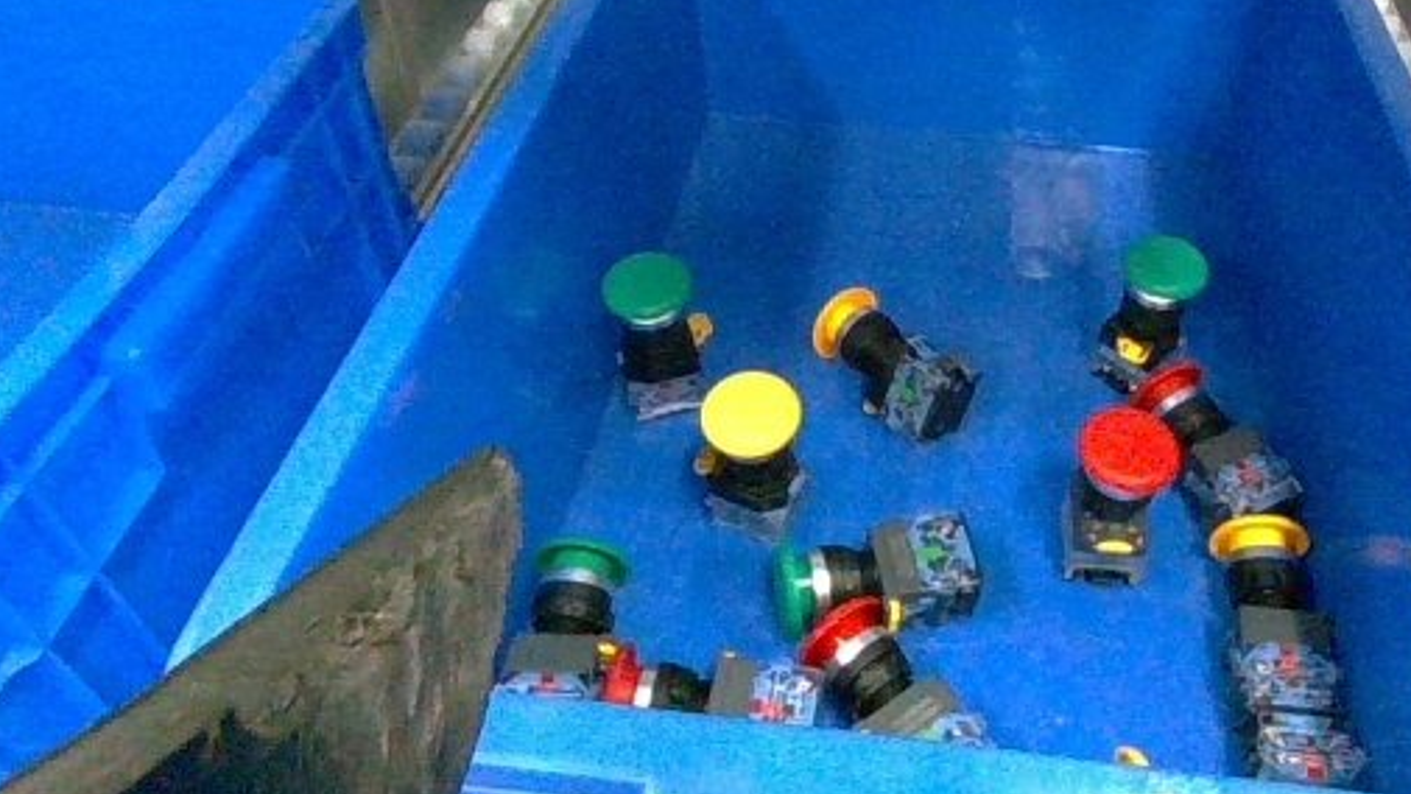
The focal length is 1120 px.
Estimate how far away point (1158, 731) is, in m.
0.412
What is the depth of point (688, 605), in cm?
45.0
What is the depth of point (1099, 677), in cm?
42.8
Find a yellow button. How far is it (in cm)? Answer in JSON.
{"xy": [752, 415], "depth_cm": 43.7}
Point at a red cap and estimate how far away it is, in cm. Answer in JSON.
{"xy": [1130, 451], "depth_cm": 42.1}
